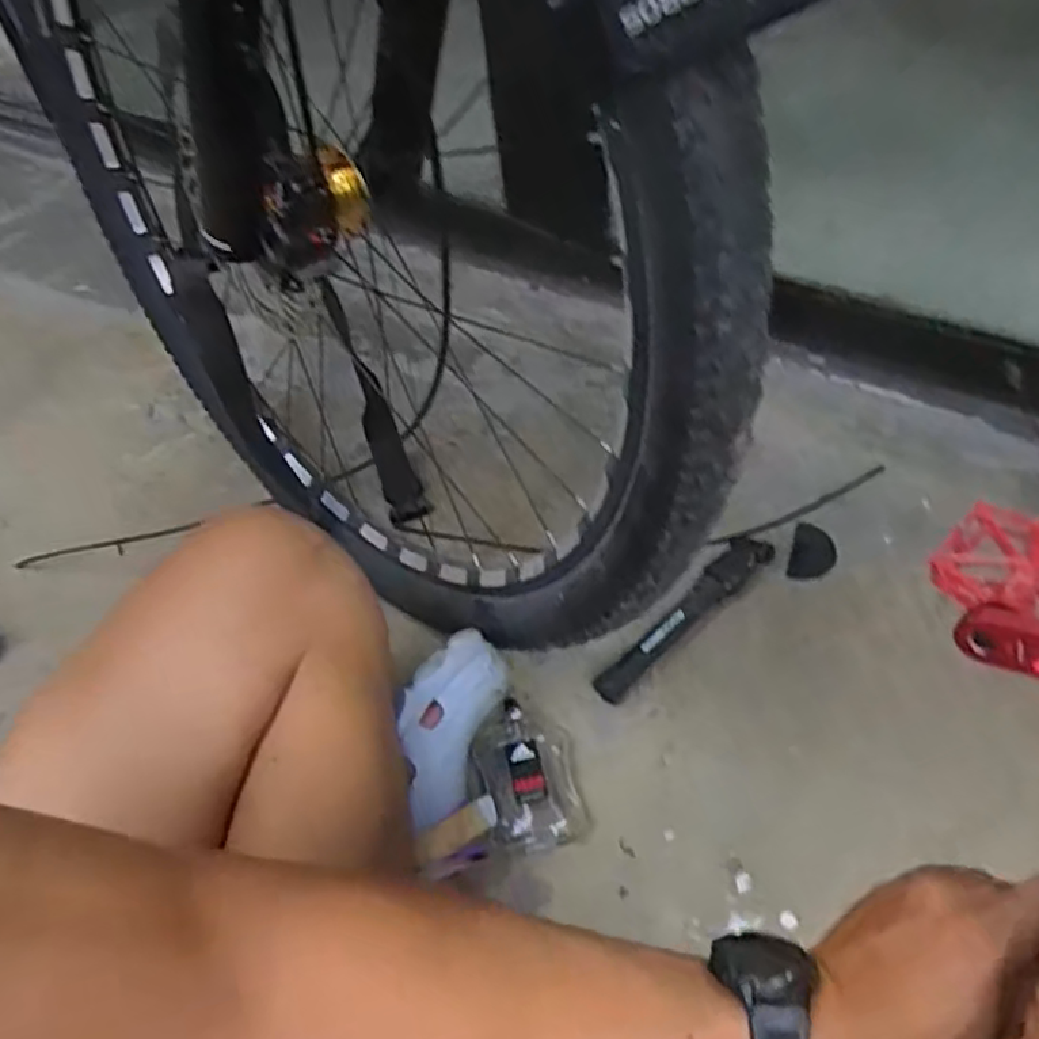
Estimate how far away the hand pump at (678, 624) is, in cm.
74.4
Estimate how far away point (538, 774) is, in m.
0.651
